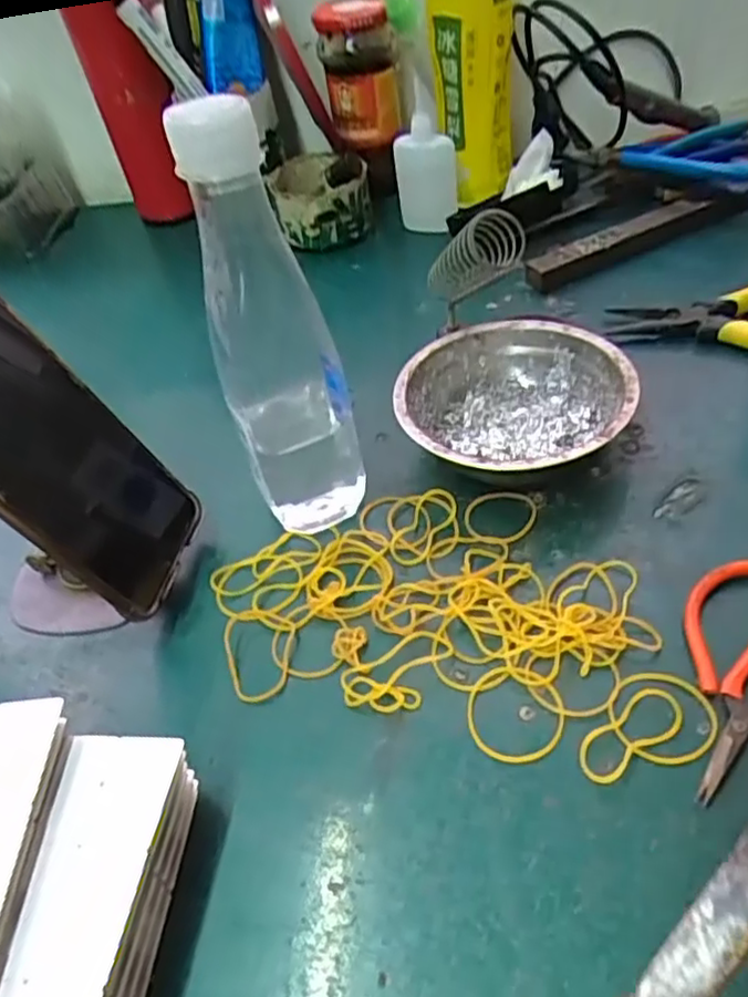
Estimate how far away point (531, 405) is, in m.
0.366
